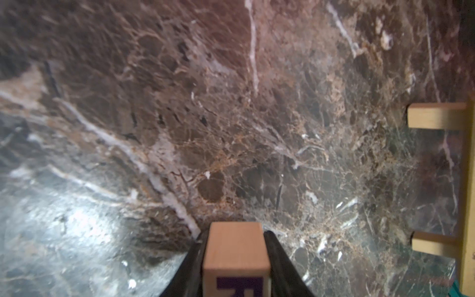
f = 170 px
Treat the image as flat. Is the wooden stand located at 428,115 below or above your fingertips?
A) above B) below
A)

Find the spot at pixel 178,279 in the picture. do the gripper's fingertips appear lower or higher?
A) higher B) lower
A)

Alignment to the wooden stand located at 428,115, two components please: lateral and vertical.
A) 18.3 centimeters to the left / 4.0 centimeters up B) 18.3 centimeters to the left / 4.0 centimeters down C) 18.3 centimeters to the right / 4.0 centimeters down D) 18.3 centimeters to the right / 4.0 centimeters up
D)

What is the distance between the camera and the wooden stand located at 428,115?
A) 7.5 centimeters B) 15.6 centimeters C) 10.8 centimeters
B)

